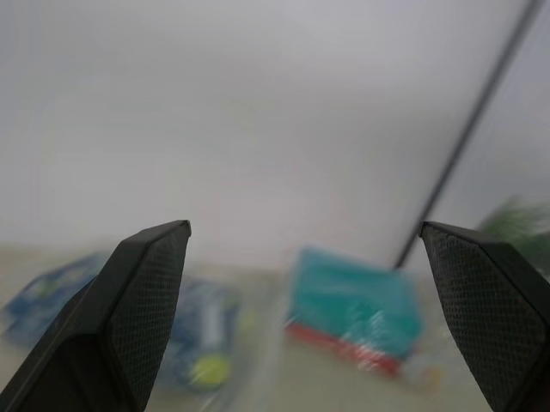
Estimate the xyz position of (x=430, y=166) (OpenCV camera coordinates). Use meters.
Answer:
(0.346, -0.090, 0.749)

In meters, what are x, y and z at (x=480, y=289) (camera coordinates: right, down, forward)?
(0.046, 0.018, 0.075)

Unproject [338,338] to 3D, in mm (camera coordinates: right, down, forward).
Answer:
(100, 207, 533)

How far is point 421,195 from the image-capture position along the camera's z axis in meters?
0.771

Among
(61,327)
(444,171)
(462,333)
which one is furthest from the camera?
(444,171)

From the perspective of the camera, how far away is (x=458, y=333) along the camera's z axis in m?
0.084

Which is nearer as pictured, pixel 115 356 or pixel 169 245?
pixel 115 356

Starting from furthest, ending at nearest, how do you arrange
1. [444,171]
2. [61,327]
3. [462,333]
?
[444,171] > [462,333] > [61,327]

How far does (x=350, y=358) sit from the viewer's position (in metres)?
0.510

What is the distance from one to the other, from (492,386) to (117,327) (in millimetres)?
76

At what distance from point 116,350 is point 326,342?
1.678ft

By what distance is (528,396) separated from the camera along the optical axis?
2.44 inches

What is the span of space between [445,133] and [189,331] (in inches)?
25.45

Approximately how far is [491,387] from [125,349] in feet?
0.246

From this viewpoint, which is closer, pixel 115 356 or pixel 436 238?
pixel 115 356

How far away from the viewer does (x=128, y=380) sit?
6.4cm

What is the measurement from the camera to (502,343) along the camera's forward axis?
67mm

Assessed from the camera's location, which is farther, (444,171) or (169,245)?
(444,171)

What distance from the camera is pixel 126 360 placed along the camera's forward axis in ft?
0.209

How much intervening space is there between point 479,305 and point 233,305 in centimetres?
39.5

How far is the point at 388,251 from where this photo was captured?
81.3cm

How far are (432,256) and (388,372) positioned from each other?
0.483 meters

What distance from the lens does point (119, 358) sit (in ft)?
0.201
